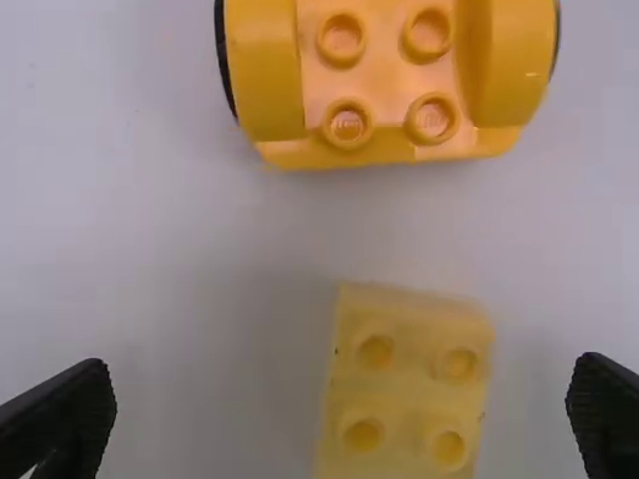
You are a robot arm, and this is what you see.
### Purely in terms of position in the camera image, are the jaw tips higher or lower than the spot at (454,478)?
higher

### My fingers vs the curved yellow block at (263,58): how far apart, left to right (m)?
0.013 metres left

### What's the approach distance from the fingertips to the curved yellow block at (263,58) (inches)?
0.4 inches

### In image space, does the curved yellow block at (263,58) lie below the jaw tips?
no

